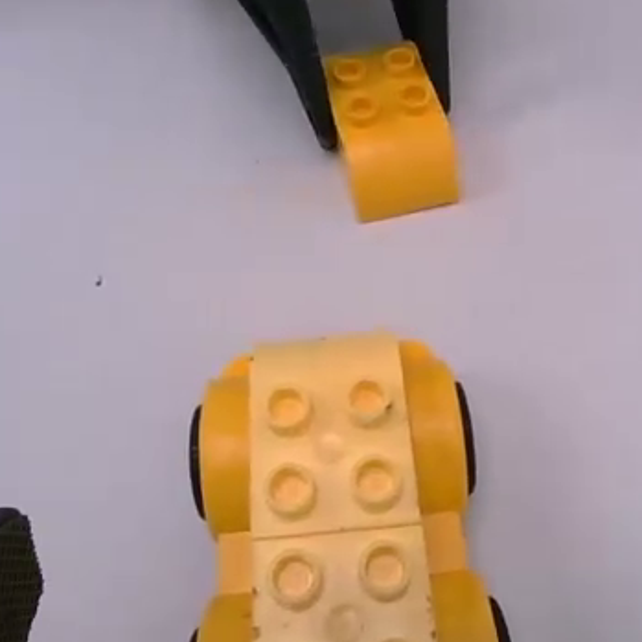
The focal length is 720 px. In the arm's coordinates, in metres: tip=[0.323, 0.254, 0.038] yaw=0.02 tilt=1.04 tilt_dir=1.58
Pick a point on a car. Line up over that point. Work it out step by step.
Car: pixel (337, 521)
Spot straight below the gripper: (378, 597)
Offset right in the picture ≈ -0.008 m
Offset up in the picture ≈ 0.013 m
Picture right, in the arm's axes = (cos(yaw), sin(yaw)) = (cos(0.02), sin(0.02)) = (1.000, 0.020)
Picture up, in the arm's axes = (-sin(yaw), cos(yaw)) = (-0.020, 1.000)
Move = offset right × picture right + offset up × picture up = -0.008 × (1.000, 0.020) + 0.013 × (-0.020, 1.000) = (-0.008, 0.013) m
Target = tip + move = (0.323, 0.254) + (-0.008, 0.013) = (0.315, 0.267) m
Distance to move = √((-0.008)² + 0.013²) = 0.015 m
Lined up before moving (within 0.02 m)? 0.015 < 0.02, so yes
